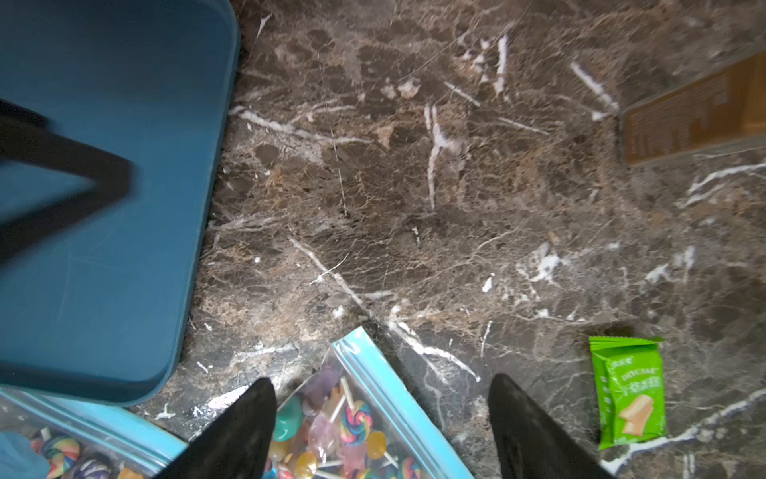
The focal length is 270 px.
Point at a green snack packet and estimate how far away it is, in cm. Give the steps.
Pixel: (630, 390)
Endpoints: (624, 337), (634, 443)
Size in the image = √((634 - 624)² + (443 - 337)²) = 106 px
Physical size ≈ 7.4 cm
Depth = focal length · physical size / size in the image = 270 · 7.4 / 106 = 18.8 cm
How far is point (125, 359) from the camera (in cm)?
18.7
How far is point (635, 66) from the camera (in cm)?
20.2
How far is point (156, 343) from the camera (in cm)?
18.8
